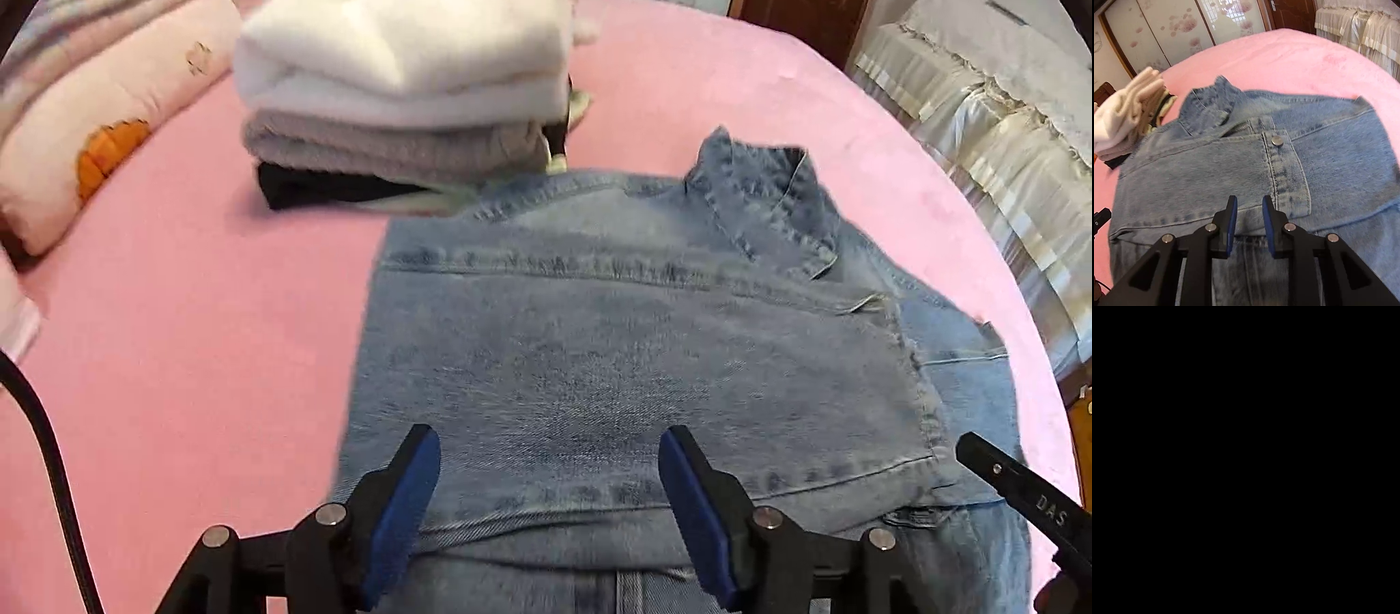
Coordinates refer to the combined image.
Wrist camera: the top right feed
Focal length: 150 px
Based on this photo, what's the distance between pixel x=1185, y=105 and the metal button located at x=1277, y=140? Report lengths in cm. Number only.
26.1
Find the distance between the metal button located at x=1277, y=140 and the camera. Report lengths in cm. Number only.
22.0
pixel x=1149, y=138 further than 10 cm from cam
yes
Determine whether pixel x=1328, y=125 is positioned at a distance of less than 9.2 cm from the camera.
no
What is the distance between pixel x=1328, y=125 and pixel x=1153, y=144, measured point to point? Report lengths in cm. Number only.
38.1
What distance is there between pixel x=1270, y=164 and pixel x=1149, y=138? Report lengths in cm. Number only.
32.1
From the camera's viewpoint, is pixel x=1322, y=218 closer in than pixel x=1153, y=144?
yes
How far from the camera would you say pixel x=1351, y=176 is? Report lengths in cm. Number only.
15.1
